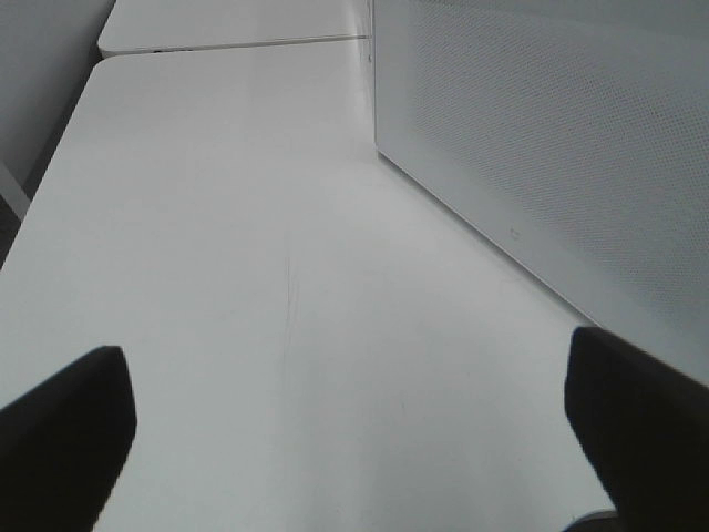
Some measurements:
- camera-to-spot at (41, 473) distance: 8.8 centimetres
- depth offset the spot at (255, 273) relative to the white perforated panel located at (554, 144): 11.6 centimetres
- the spot at (145, 359) depth: 42.3 centimetres
- the spot at (585, 246) vs the spot at (682, 256) closest: the spot at (682, 256)
- distance from camera to the spot at (54, 472): 9.2 centimetres
